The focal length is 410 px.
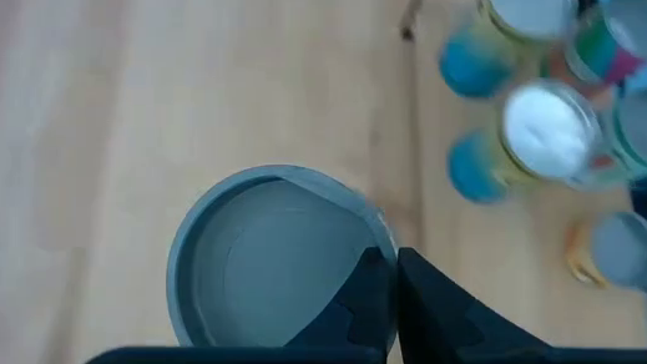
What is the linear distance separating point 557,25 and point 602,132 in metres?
0.088

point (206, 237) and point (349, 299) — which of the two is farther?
point (206, 237)

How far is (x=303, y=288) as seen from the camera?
0.401 feet

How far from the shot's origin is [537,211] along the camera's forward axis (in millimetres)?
344

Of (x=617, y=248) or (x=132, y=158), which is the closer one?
(x=617, y=248)

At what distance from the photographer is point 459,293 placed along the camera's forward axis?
0.246 ft

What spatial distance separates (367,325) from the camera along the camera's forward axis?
63 mm

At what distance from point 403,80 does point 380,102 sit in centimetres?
3.6

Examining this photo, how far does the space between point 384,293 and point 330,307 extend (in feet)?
0.038

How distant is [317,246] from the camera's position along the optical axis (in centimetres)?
12.2

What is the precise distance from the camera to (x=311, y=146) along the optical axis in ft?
1.266

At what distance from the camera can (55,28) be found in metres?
0.389

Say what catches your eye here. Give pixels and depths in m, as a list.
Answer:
- grey-topped metal can (628, 252): 0.311 m
- clustered cans (571, 94): 0.262 m

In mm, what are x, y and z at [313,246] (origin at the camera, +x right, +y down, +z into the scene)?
(-3, 20, 122)

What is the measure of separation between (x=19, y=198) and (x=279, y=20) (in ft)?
0.927

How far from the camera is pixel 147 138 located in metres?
0.373

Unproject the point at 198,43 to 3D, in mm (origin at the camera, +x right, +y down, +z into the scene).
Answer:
(-119, -134, 400)

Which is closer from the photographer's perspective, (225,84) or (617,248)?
(617,248)
